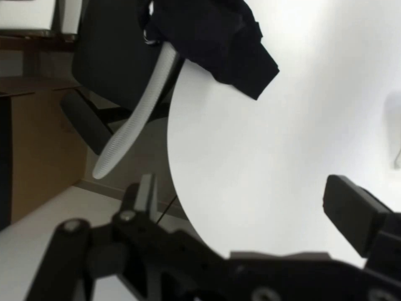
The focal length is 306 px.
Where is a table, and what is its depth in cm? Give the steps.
Position in the image: (239, 145)
Opposite edges: (168, 132), (400, 132)
Apparent size = 400 − 168 = 232 px
Physical size ≈ 54.7 cm
Depth = focal length × physical size ÷ apparent size = 306 × 54.7 ÷ 232 = 72.1 cm
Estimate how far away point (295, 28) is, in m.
0.691
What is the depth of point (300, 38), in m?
0.693
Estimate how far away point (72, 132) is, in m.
1.549
